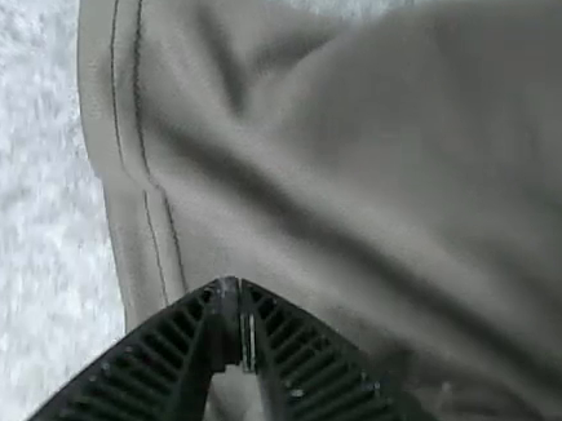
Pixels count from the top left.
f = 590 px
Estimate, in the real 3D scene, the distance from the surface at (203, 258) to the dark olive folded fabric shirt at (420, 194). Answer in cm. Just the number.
7.3
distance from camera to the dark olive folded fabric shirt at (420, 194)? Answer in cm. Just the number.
18.3
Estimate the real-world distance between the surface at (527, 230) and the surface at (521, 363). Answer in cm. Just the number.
4.5
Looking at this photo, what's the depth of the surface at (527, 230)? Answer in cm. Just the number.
18.8
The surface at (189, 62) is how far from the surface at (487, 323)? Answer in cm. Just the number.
12.6
